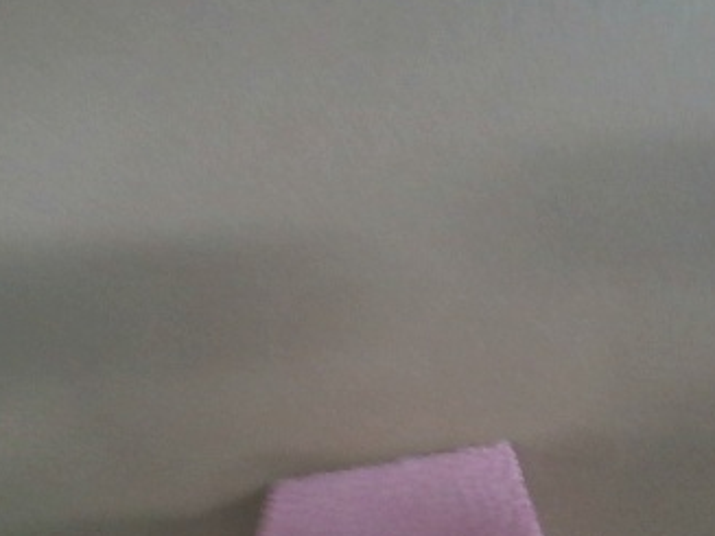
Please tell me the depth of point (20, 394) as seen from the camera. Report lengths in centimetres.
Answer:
Somewhere near 20.8 centimetres.
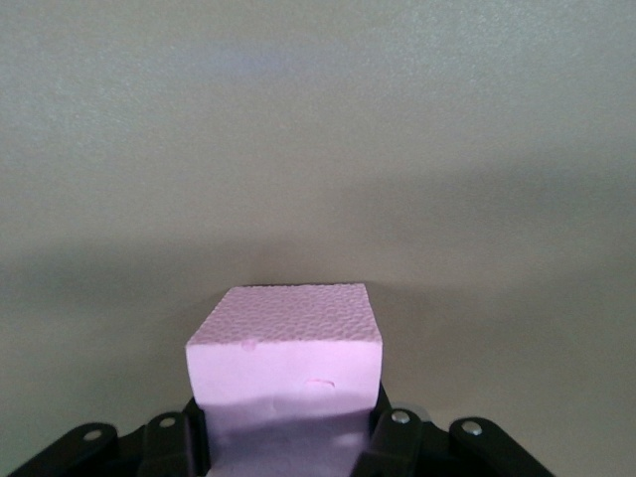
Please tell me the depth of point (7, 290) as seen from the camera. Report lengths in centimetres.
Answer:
Somewhere near 17.4 centimetres.
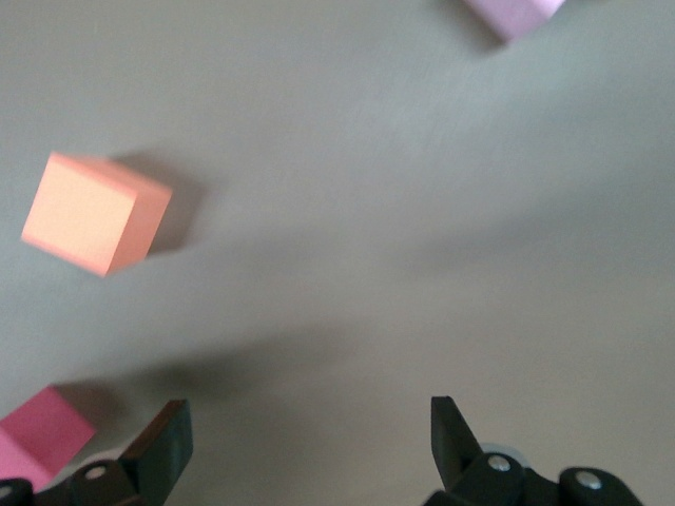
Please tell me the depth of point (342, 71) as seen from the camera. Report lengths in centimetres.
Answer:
Somewhere near 31.3 centimetres.
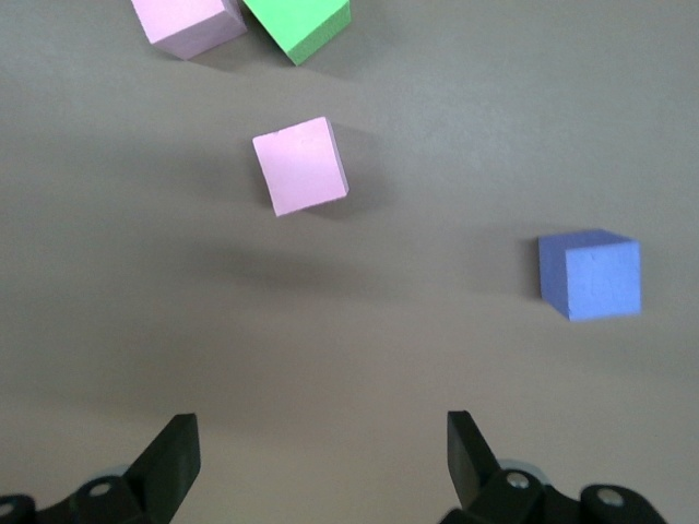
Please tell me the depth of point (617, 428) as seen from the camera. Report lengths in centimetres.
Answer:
Somewhere near 44.2 centimetres.
